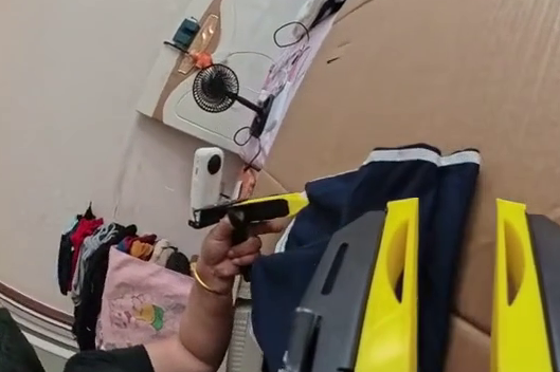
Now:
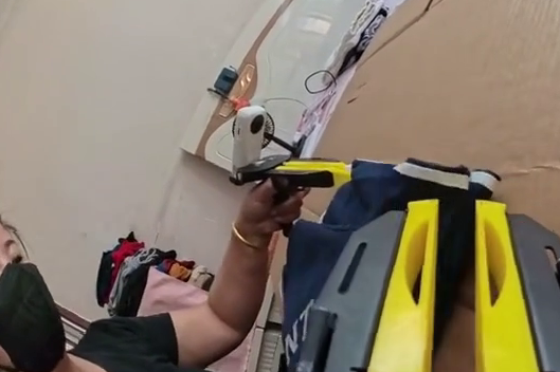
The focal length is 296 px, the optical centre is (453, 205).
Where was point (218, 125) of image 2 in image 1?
[177, 83]
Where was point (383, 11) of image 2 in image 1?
out of view
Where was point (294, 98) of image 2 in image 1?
[261, 52]
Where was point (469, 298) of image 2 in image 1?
hidden
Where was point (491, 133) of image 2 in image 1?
out of view
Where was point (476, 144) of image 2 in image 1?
[539, 158]
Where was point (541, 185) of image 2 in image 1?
out of view
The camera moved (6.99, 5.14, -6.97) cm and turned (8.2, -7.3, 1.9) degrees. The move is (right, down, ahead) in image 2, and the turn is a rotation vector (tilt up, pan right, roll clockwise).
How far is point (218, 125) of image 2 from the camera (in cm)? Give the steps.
Match in image 1: (177, 83)
Lens distortion: too large to triangulate
Estimated depth: about 134.9 cm
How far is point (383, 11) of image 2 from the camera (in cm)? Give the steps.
Match in image 1: out of view, so can't triangulate
Estimated depth: about 123.0 cm
